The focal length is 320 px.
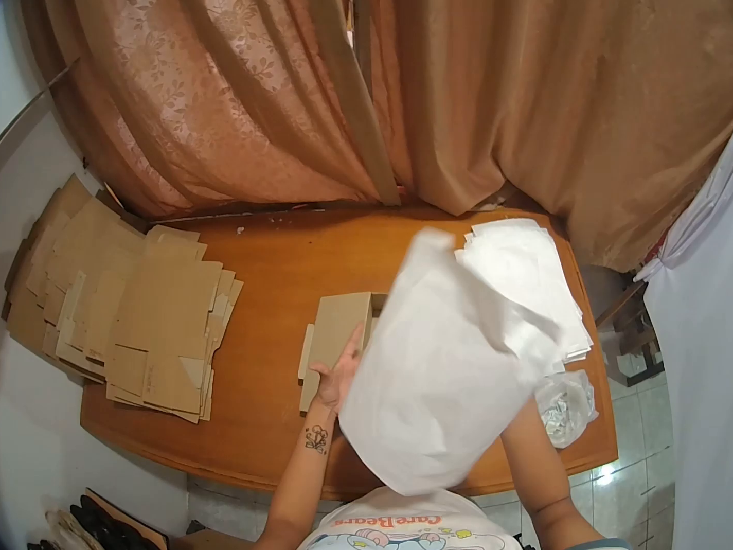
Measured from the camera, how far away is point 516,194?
37.30 inches

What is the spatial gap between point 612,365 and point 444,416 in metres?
1.615

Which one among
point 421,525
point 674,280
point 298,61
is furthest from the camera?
point 674,280

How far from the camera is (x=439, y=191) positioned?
32.03 inches

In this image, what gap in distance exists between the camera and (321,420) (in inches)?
18.06

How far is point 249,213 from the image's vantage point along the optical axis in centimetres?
96.0

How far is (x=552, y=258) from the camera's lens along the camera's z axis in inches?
30.65

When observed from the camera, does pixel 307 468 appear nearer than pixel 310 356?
Yes

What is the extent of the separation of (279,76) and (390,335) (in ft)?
1.781

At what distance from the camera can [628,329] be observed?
4.215 feet

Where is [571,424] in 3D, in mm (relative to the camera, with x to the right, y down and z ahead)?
(433, 331, 525)

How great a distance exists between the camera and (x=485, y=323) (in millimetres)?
242

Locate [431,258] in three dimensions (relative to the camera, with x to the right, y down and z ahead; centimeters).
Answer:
(6.7, -1.7, 32.1)

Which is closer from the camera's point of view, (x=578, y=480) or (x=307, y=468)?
(x=307, y=468)

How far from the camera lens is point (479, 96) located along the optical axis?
0.584 metres

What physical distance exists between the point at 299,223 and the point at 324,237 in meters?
0.097

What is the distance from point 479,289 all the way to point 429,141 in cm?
52.0

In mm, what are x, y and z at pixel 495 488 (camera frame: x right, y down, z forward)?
(273, 487, 553)

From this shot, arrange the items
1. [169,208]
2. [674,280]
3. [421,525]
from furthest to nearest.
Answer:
[169,208] → [674,280] → [421,525]

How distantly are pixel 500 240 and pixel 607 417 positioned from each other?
1.868 feet

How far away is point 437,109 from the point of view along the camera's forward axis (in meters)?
0.581

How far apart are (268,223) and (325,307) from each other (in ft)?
1.207

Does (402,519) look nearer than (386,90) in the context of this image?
Yes
